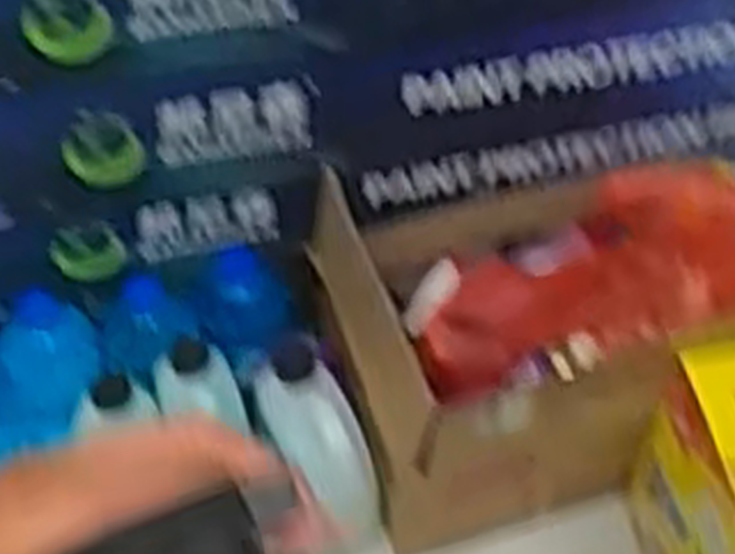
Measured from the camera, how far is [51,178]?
4.610 ft

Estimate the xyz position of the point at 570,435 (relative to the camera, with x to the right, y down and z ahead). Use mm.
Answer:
(196, 153, 1433)

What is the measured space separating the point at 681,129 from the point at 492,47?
0.281 meters

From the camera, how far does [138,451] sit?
41.0 cm

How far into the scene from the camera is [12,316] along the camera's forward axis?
60.21 inches

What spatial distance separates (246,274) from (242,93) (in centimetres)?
25.6

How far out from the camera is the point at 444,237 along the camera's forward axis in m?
1.526

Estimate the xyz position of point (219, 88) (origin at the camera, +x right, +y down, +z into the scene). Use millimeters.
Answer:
(-134, -170, 1364)

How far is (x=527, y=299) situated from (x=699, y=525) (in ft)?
0.903

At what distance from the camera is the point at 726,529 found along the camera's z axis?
1.315 metres

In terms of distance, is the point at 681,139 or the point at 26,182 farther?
the point at 681,139

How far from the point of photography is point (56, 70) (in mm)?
1309

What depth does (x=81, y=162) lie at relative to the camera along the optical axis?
139.7cm

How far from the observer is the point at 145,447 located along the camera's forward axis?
16.21 inches

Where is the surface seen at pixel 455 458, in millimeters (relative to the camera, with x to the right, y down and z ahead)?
(84, 172, 1411)

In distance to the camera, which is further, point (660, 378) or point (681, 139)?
point (681, 139)

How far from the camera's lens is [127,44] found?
1.298m

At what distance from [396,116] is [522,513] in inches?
16.87

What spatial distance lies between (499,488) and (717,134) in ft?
1.487

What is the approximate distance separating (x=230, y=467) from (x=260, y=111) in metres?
1.012
